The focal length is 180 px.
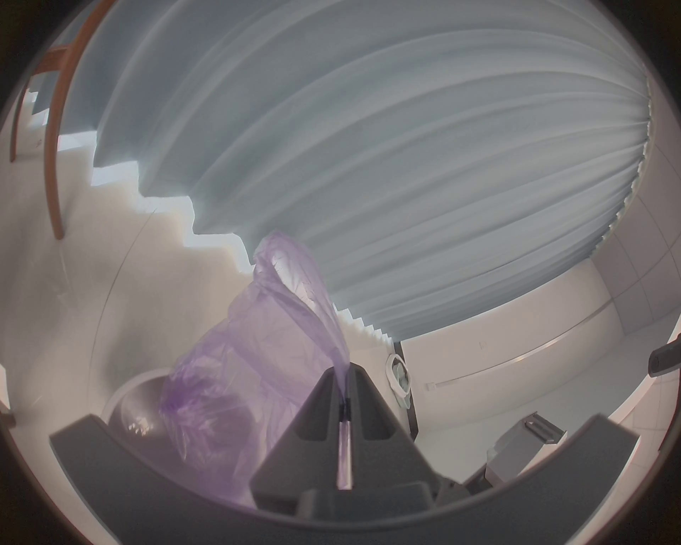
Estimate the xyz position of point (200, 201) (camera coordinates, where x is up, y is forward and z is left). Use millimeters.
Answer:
(204, 423, 399)

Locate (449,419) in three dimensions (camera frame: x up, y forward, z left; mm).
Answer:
(-1473, 1367, -1088)

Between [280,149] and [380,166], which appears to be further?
[380,166]

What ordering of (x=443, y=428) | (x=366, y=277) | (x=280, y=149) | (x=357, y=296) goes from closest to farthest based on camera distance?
(x=280, y=149)
(x=366, y=277)
(x=357, y=296)
(x=443, y=428)

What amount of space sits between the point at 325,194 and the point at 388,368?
1.562m

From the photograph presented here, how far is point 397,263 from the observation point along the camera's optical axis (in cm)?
76.4

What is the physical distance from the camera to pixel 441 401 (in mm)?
1485

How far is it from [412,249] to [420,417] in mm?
1863

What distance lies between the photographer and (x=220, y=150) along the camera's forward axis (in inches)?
13.66

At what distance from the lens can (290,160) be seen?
0.331 m

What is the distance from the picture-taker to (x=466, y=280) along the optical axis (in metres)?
0.960

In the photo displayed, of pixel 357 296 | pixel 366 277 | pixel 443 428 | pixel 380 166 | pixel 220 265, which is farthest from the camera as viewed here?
pixel 443 428

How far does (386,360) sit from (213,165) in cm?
181.3

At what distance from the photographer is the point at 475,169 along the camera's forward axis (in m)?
0.459

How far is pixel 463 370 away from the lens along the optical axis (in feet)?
4.967

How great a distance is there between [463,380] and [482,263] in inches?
54.24

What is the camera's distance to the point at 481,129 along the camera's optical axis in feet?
1.085

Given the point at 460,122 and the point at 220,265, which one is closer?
the point at 460,122

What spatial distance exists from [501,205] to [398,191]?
47.8 cm

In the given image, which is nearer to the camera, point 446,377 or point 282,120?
point 282,120

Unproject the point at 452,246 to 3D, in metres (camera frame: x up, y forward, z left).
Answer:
(0.112, 0.684, -0.460)

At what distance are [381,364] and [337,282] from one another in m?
1.032

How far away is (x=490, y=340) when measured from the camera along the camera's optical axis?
4.893ft
